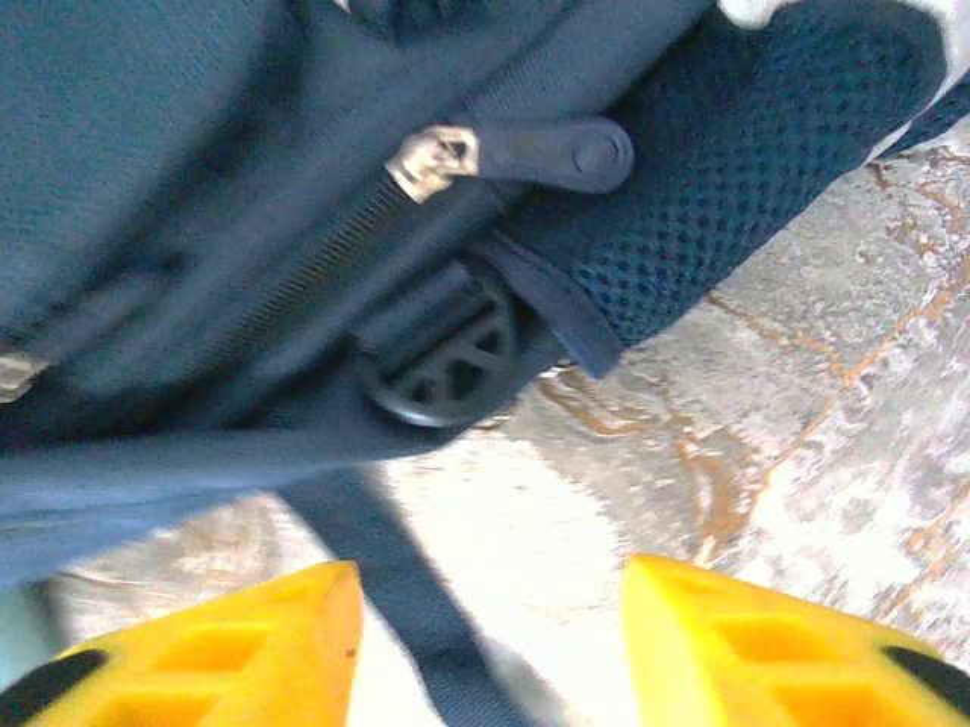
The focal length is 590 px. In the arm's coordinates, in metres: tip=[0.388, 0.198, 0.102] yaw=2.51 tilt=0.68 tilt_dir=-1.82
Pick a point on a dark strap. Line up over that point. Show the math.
Dark strap: at (387, 582)
Where the gripper would land: (577, 529)
Gap right in the picture ≈ -0.061 m
Gap up in the picture ≈ -0.018 m
Picture right, in the arm's axes = (cos(yaw), sin(yaw)) = (cos(2.51), sin(2.51)) = (-0.807, 0.590)
Picture up, in the arm's axes = (-sin(yaw), cos(yaw)) = (-0.590, -0.807)
Move = gap right · picture right + gap up · picture up = -0.061 · (-0.807, 0.590) + (-0.018) · (-0.590, -0.807) = (0.060, -0.021) m
Target = tip + move = (0.388, 0.198) + (0.060, -0.021) = (0.448, 0.177) m
Length of the move = √(0.060² + (-0.021)²) = 0.064 m
Lined up before moving (within 0.02 m)? 0.064 ≥ 0.02, so no
